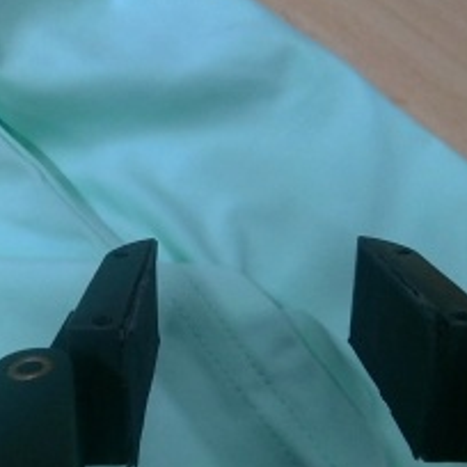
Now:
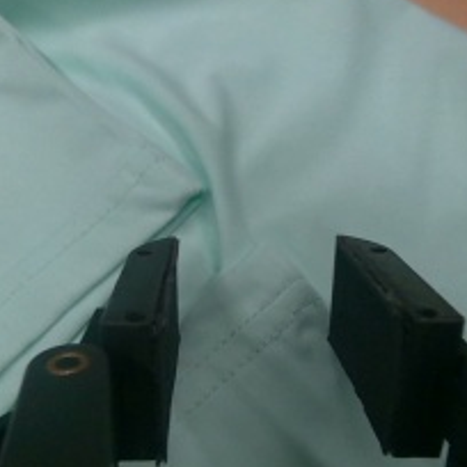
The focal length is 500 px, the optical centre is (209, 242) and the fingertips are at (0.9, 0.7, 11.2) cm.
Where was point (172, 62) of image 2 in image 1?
[190, 194]
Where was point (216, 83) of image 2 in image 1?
[233, 221]
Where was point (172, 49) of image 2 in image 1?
[190, 179]
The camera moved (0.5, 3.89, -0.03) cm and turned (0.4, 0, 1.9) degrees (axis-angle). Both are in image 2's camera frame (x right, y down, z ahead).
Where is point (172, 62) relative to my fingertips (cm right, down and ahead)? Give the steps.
In image 1: (190, 194)
Lens distortion: small
Without the rotation = (190, 194) rotated by (-0.4, 0, -1.9) degrees = (188, 198)
Parallax in y = 198 - 62 = 136 px
Pixels from centre = 198 - 242 = -44 px
Depth = (focal length * move down - pixels from centre * move ahead) / parallax = (500 * 3.89 - (-44) * (-0.03)) / 136 = (1945 - 1.32) / 136 = 1943.68 / 136 = 14.3 cm
Right of the camera = (x - centre x) * depth / focal length = (172 - 209) * 14.3 / 500 = -1.1 cm
Down from the camera = (y - centre y) * depth / focal length = (62 - 242) * 14.3 / 500 = -5.1 cm
From the fingertips = (right, down, depth) - fingertips = (-1.1, -5.1, 14.3) - (0.9, 0.7, 11.2) = (-2.0, -5.8, 3.1) cm
Between the fingers? no
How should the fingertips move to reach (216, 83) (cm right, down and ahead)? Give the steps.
In image 1: (233, 221)
Lens distortion: small
Without the rotation = (233, 221) rotated by (-0.4, 0, -1.9) degrees = (232, 224)
Parallax in y = 224 - 83 = 141 px
Pixels from centre = 224 - 242 = -18 px
Depth = (focal length * move down - pixels from centre * move ahead) / parallax = (500 * 3.89 - (-18) * (-0.03)) / 141 = (1945 - 0.54) / 141 = 1944.46 / 141 = 13.8 cm
Right of the camera = (x - centre x) * depth / focal length = (216 - 209) * 13.8 / 500 = 0.2 cm
Down from the camera = (y - centre y) * depth / focal length = (83 - 242) * 13.8 / 500 = -4.4 cm
From the fingertips = (right, down, depth) - fingertips = (0.2, -4.4, 13.8) - (0.9, 0.7, 11.2) = (-0.7, -5.1, 2.6) cm
Between the fingers? no
